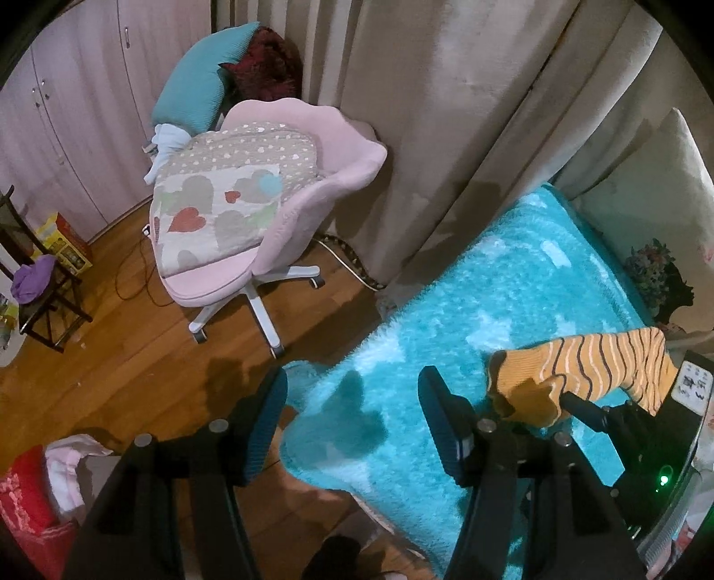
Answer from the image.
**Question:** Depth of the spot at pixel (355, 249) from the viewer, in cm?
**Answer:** It's about 103.6 cm away.

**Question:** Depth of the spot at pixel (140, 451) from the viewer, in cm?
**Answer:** It's about 5.5 cm away.

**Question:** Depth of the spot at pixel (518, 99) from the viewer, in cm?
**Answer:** It's about 29.6 cm away.

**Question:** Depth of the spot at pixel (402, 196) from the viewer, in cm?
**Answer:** It's about 64.3 cm away.

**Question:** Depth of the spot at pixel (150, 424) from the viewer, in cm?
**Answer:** It's about 71.4 cm away.

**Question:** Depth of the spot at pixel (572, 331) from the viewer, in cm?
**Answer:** It's about 23.1 cm away.

